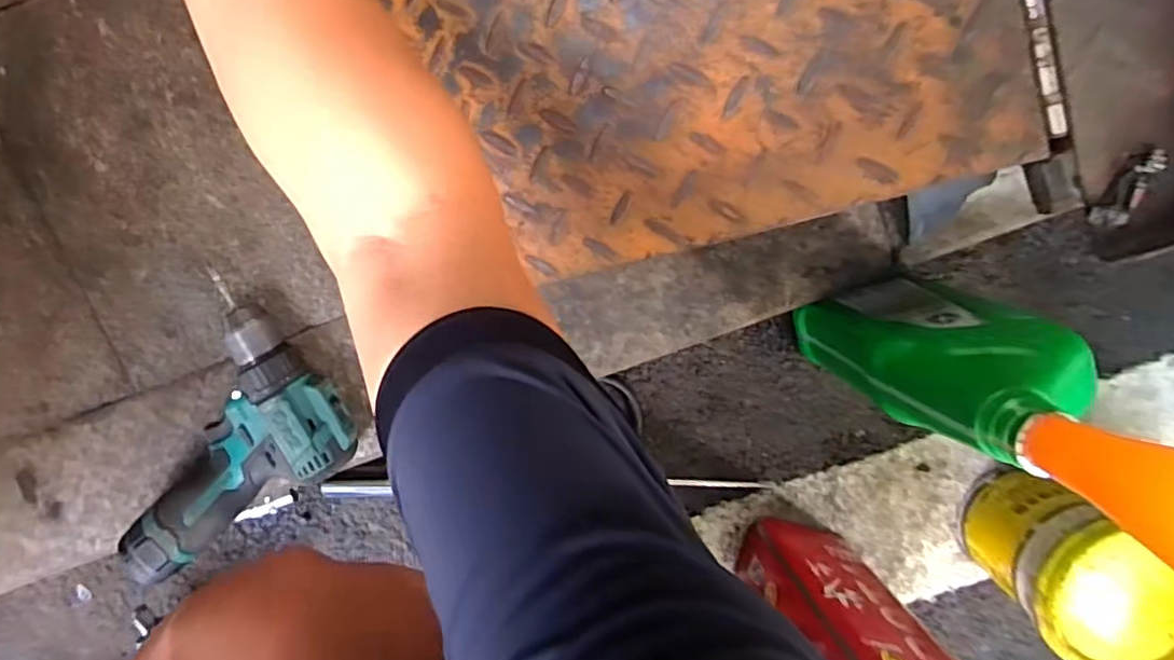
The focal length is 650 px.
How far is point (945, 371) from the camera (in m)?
0.426
